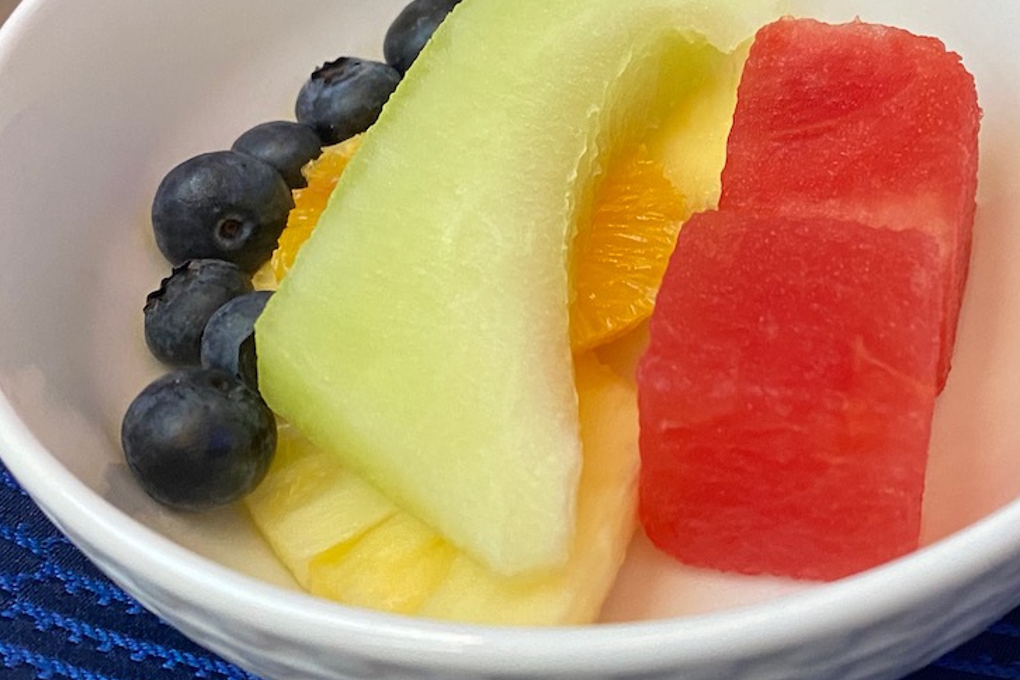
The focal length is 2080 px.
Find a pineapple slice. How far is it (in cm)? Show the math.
Location: (432, 566)
Opposite edges: (271, 550), (634, 507)
Apparent size = √((634 − 271)² + (550 − 507)²) = 366 px
Physical size ≈ 3.4 cm
Distance = focal length × physical size / apparent size = 2080 × 3.4 / 366 = 19.3 cm
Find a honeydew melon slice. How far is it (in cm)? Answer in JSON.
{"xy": [498, 217], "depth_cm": 20.5}
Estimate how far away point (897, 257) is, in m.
0.191
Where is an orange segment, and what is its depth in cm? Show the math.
Location: (600, 246)
Opposite edges: (292, 212), (668, 250)
Apparent size = √((668 − 292)² + (250 − 212)²) = 378 px
Physical size ≈ 3.9 cm
Distance = focal length × physical size / apparent size = 2080 × 3.9 / 378 = 21.5 cm
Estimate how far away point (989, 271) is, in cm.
22.2
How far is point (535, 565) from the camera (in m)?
0.181
